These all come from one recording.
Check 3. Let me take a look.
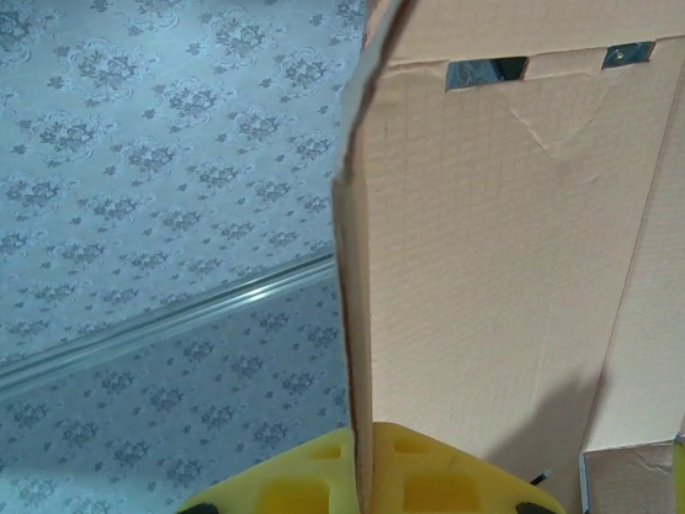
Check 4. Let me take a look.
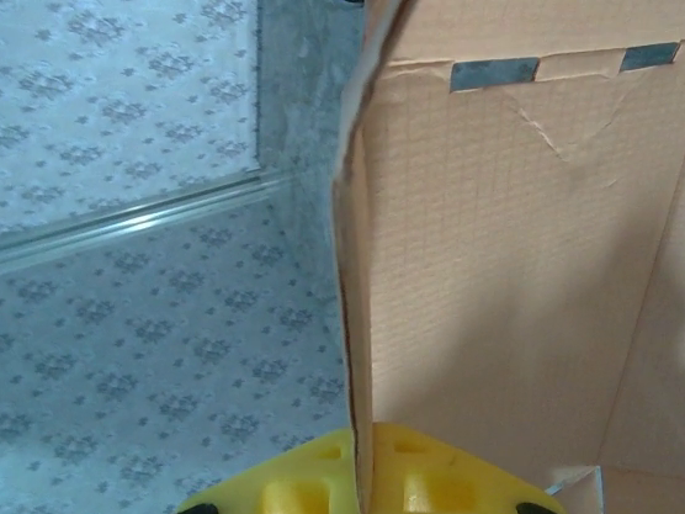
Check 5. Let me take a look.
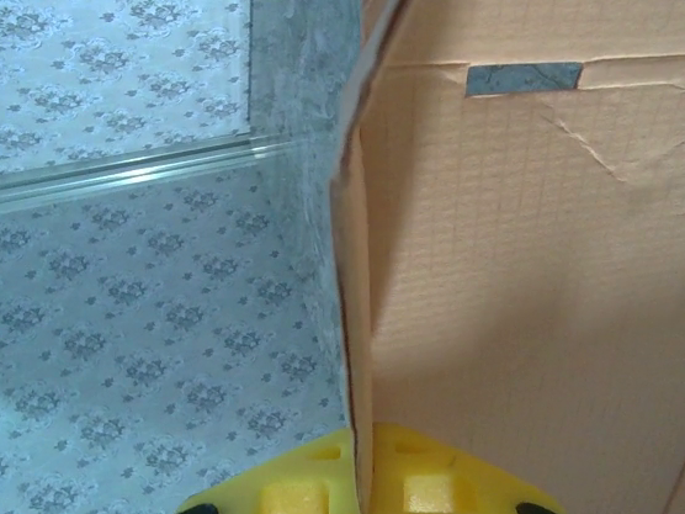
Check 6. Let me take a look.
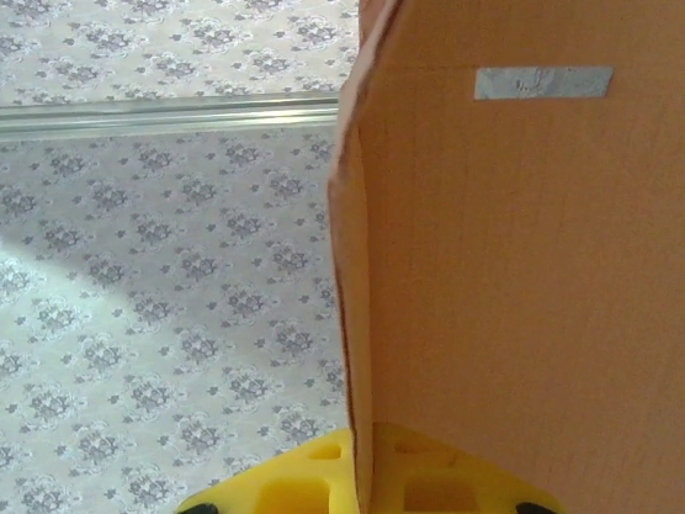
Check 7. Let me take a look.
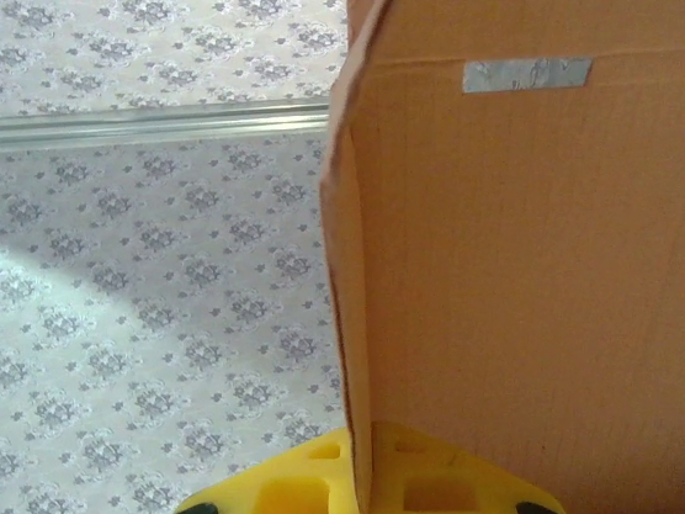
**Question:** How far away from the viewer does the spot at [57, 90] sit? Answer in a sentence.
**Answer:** The spot at [57, 90] is at a depth of 68.4cm.

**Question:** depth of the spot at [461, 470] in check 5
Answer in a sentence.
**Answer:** The z-distance from the camera to the spot at [461, 470] in check 5 is 7.1cm.

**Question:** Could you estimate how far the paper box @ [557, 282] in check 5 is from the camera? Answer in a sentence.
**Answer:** Seen from the camera, the paper box @ [557, 282] in check 5 lies at a depth of 9.7cm.

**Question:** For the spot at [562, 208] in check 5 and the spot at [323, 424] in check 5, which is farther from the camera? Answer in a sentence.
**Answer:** Of the spot at [562, 208] in check 5 and the spot at [323, 424] in check 5, the one with the larger depth is the spot at [323, 424] in check 5.

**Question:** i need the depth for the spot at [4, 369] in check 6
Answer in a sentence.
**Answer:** The spot at [4, 369] in check 6 has a depth from the camera of 65.1cm.

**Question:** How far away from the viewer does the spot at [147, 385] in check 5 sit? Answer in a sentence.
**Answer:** The distance from the camera to the spot at [147, 385] in check 5 is 63.7cm.

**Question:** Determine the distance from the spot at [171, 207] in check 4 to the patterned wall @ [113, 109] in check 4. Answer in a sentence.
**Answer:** The spot at [171, 207] in check 4 and the patterned wall @ [113, 109] in check 4 sit about 20.7cm from each other.

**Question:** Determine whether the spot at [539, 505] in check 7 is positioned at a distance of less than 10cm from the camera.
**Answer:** Yes.

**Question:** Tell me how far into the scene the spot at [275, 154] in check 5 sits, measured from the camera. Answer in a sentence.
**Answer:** The scene depth at the spot at [275, 154] in check 5 is 60.3cm.

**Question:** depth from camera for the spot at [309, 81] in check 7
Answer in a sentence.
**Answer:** The depth of the spot at [309, 81] in check 7 is 70.9cm.

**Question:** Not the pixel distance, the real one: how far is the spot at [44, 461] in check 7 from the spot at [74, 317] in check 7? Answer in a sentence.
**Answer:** Taking depth into account, the spot at [44, 461] in check 7 and the spot at [74, 317] in check 7 are 18.8cm apart.

